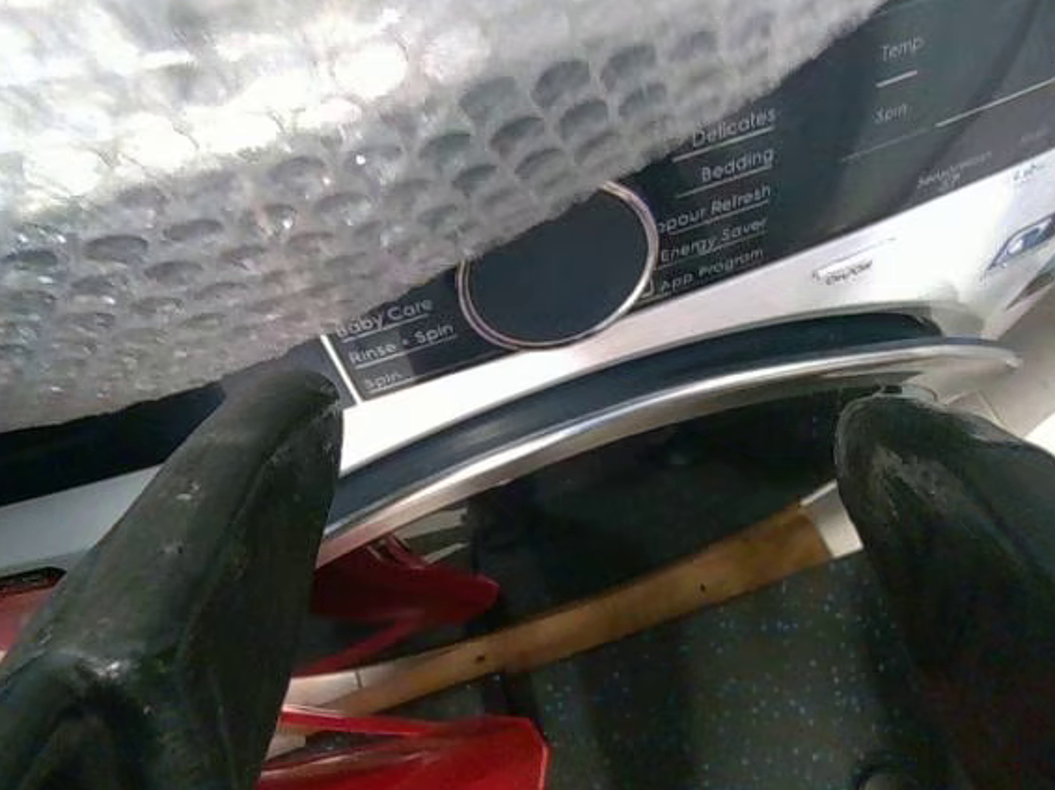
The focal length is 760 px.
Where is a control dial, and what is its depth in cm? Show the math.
Location: (558, 284)
Edge pixels: (476, 328), (655, 228)
Span in pixels = sqrt((655 - 476)**2 + (328 - 228)**2) = 205 px
Actual span ~ 5.4 cm
Distance = focal length * actual span / span in pixels = 760 * 5.4 / 205 = 20.0 cm
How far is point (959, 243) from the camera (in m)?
0.270
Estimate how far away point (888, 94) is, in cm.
18.8
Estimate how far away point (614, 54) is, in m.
0.098
